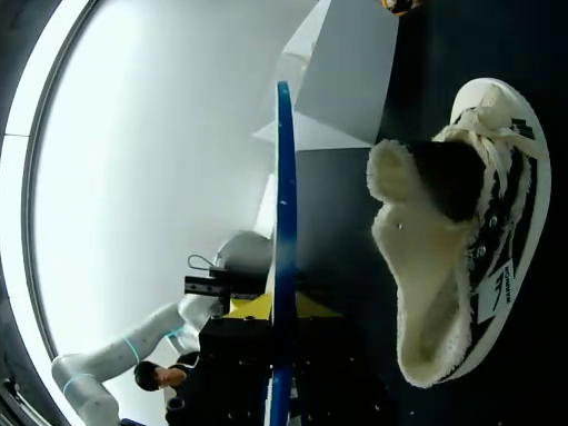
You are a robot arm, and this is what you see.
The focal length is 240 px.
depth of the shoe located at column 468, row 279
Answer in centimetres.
8.8 centimetres
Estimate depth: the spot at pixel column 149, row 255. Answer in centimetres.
141.6 centimetres
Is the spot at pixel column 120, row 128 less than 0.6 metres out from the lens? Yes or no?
No
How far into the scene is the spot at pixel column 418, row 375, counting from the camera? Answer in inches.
4.9 inches
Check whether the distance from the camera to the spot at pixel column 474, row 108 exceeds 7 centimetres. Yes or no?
Yes
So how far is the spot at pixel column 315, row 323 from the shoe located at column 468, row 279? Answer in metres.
0.082 metres
